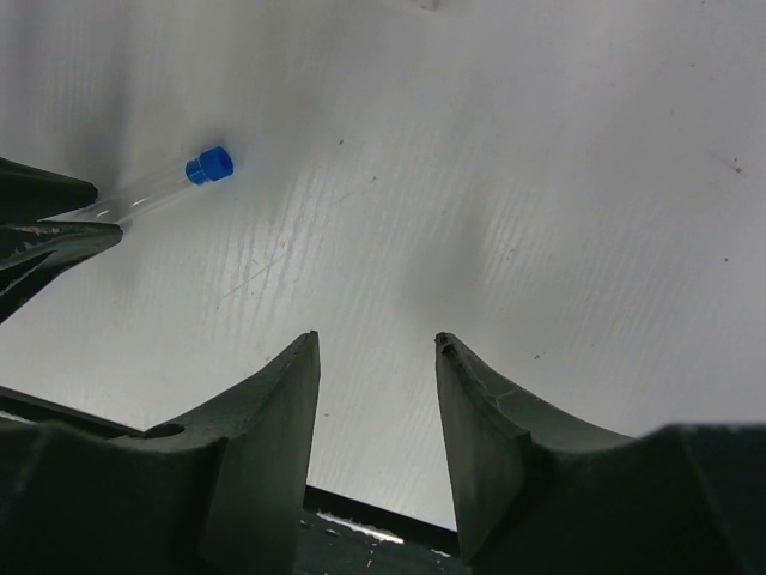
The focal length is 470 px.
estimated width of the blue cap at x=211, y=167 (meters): 0.012
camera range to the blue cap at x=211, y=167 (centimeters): 19.6
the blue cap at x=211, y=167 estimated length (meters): 0.019
